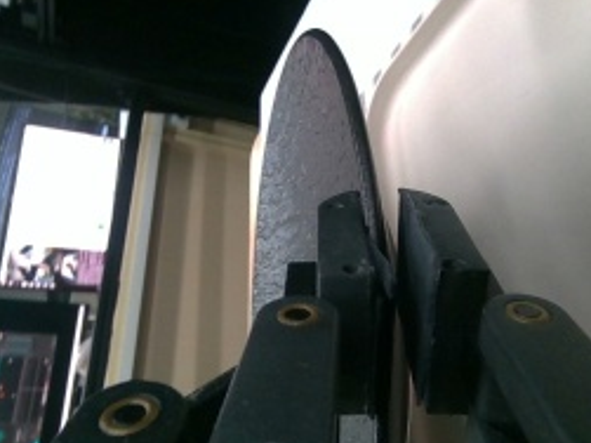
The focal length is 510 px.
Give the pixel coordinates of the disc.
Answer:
(304, 182)

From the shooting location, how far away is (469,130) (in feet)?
0.75

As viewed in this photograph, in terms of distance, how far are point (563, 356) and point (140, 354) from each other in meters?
1.64

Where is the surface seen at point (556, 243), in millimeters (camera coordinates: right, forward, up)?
(92, 173, -8)

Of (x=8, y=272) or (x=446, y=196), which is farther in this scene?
(x=8, y=272)

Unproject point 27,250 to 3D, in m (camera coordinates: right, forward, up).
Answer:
(-0.899, 1.771, -0.100)

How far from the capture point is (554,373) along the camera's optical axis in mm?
60

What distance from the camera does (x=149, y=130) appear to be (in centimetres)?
182.9

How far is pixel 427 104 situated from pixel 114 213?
1.55 m

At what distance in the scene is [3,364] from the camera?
1.63 metres

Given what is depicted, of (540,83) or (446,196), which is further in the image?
(446,196)

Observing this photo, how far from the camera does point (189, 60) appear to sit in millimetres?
1356

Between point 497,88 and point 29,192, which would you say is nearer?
point 497,88

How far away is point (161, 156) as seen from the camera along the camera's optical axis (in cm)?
183.7

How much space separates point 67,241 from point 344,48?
1.66 meters

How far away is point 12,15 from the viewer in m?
1.24

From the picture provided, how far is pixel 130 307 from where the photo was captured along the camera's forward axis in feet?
5.26

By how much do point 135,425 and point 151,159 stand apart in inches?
71.85
